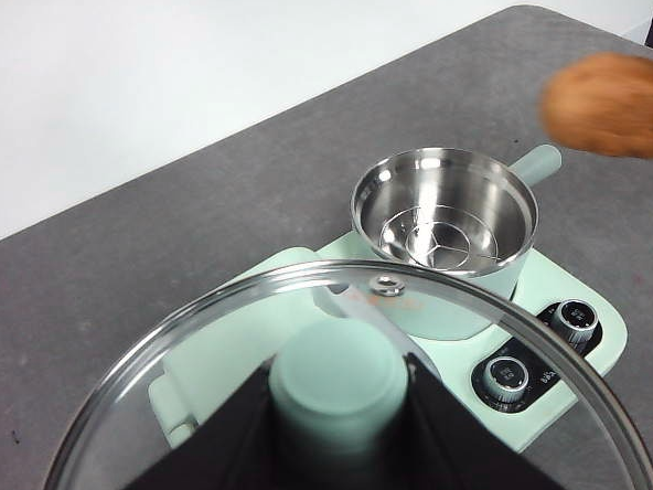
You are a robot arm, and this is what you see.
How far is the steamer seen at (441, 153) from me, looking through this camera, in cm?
Maybe 47.3 cm.
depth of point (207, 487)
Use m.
Around 0.072 m.
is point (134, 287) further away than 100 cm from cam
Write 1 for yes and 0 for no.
0
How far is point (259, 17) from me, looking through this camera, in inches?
Maybe 27.1 in.
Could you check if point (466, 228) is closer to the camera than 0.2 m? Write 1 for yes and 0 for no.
0
